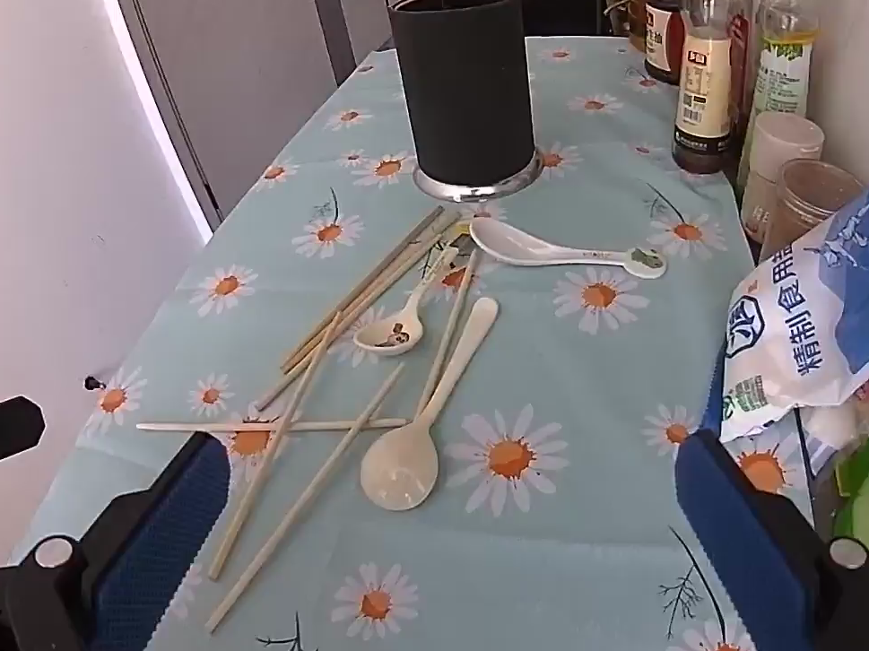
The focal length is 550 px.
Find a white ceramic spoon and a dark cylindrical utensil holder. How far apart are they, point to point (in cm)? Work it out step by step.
White ceramic spoon: at (508, 244), depth ~ 39.5 cm
Dark cylindrical utensil holder: at (463, 37), depth ~ 38.2 cm
Difference in the image plane ~ 15.9 cm
Depth difference = 39.5 - 38.2 = 1.3 cm
Distance = sqrt(difference in the image plane**2 + depth difference**2) = sqrt(15.9**2 + 1.3**2) = 16.0 cm
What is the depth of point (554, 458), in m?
0.278
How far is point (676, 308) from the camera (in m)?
0.342
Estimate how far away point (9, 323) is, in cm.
112.8
